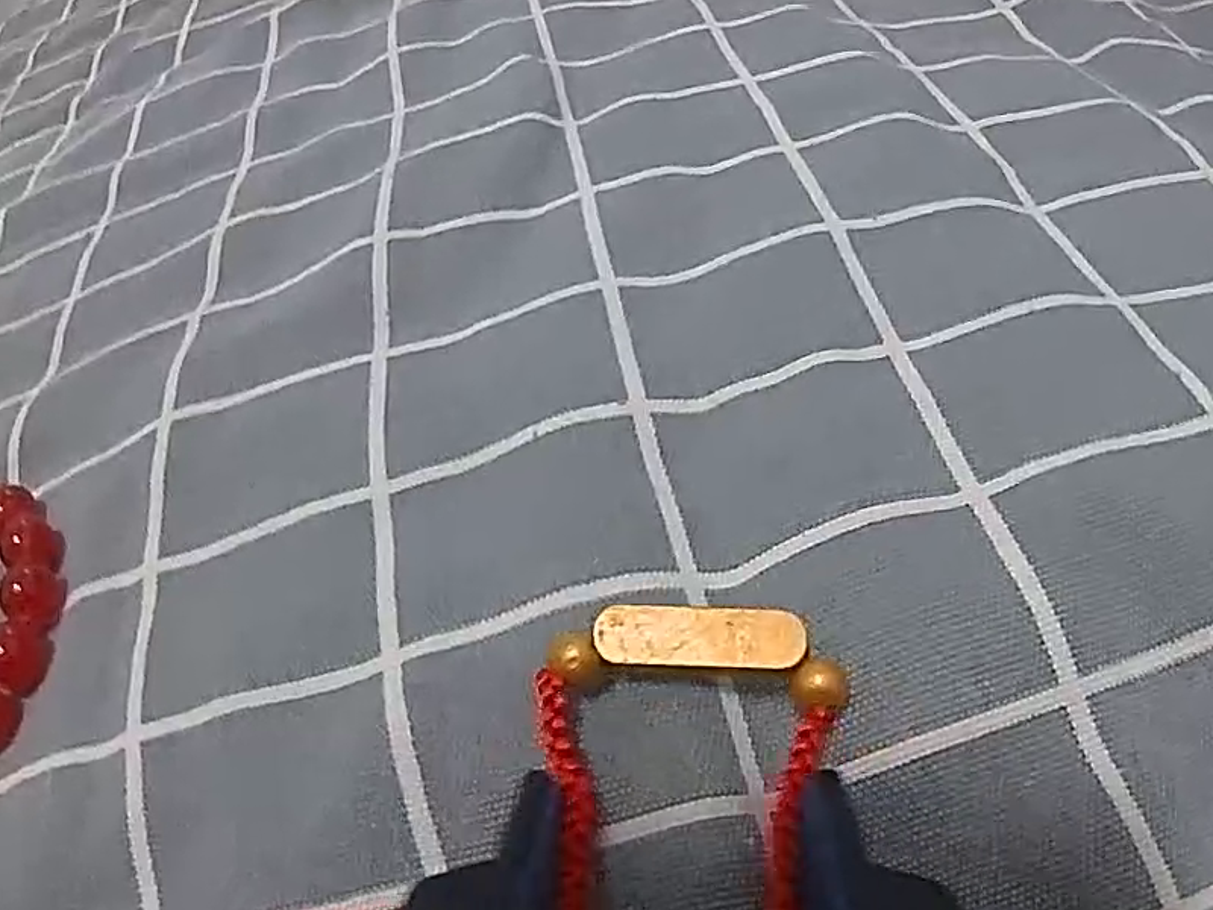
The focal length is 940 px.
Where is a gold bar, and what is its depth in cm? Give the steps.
Position in the image: (637, 634)
Edges: (593, 634), (806, 642)
Span in pixels = sqrt((806 - 593)^2 + (642 - 634)^2) = 213 px
True span ≈ 2.9 cm
Depth = focal length * true span / span in pixels = 940 * 2.9 / 213 = 12.8 cm
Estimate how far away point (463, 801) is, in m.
0.13
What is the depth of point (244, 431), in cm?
17.3
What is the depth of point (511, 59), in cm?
24.7
